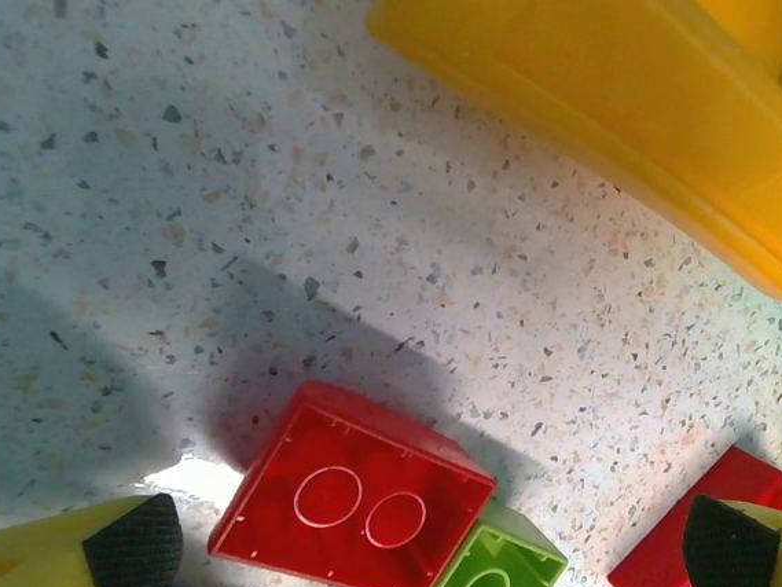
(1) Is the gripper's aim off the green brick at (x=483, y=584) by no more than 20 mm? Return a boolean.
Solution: False
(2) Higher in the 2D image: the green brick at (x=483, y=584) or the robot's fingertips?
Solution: The robot's fingertips.
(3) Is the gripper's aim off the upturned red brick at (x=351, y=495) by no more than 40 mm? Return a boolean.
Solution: True
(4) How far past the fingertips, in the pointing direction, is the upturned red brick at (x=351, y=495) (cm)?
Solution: 0.9 cm.
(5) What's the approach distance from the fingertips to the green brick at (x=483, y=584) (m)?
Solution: 0.019 m.
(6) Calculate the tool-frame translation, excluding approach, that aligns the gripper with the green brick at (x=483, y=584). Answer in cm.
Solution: Right by 1.2 cm, then down by 4.0 cm.
